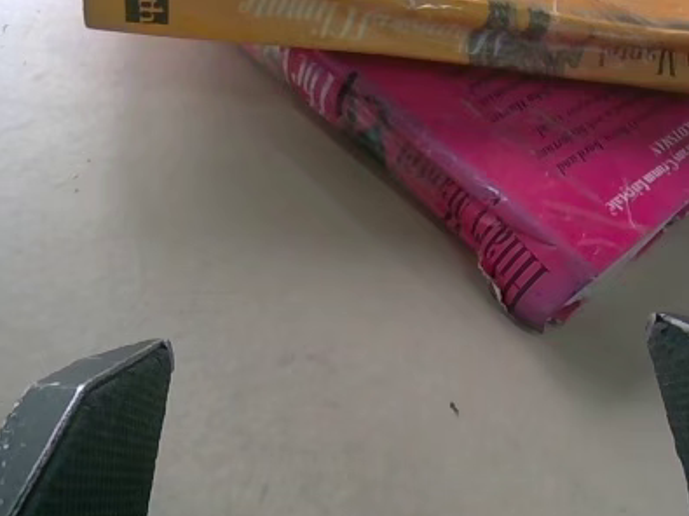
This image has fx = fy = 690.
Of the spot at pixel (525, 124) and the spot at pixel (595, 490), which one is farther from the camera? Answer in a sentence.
It would be the spot at pixel (525, 124).
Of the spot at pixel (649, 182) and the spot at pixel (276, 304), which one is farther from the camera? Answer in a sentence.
That would be the spot at pixel (649, 182).
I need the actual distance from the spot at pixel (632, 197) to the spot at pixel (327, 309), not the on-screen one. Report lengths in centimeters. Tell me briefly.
Roughly 8.8 cm.
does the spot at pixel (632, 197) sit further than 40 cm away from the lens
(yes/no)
no
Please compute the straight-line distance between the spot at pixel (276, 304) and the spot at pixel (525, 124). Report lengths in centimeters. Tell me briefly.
Best guess: 8.9 cm.
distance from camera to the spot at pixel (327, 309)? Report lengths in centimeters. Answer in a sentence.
The camera is 16.7 cm from the spot at pixel (327, 309).
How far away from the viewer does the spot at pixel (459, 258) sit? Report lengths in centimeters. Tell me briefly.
Looks like 18.7 cm.
